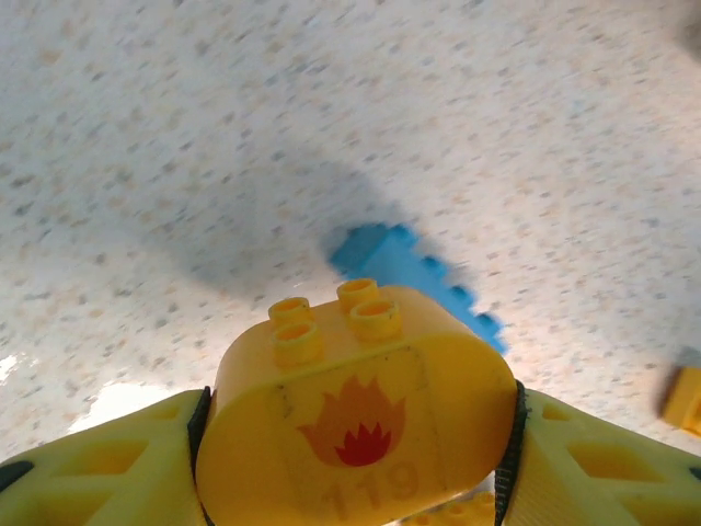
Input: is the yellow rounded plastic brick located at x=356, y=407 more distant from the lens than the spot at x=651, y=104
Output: no
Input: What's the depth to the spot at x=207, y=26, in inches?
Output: 5 inches
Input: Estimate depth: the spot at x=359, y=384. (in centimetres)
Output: 7 centimetres
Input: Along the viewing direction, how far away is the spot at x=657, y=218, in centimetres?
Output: 21 centimetres
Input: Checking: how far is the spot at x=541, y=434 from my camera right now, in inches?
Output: 3 inches
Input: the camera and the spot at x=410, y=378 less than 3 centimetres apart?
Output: no
